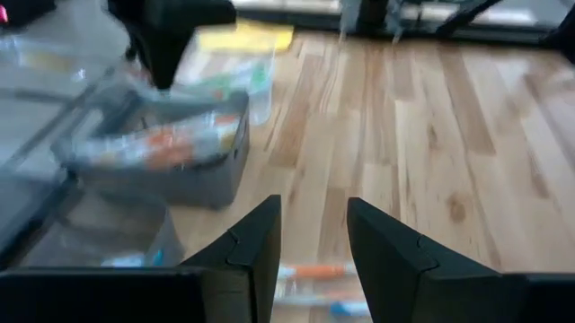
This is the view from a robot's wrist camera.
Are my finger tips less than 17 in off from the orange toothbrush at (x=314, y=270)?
yes
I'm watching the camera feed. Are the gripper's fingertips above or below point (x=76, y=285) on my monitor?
above
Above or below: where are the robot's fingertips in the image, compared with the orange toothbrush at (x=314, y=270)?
above
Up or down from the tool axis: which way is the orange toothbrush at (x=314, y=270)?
down
